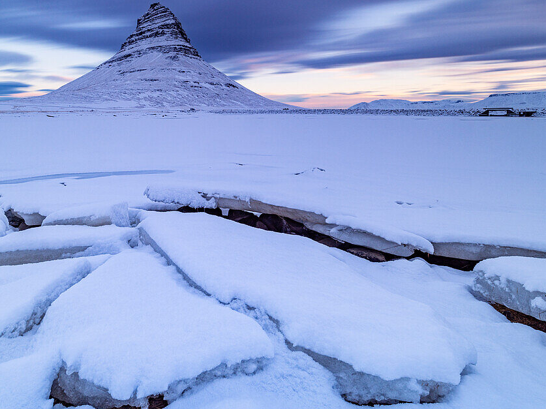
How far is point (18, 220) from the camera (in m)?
4.137
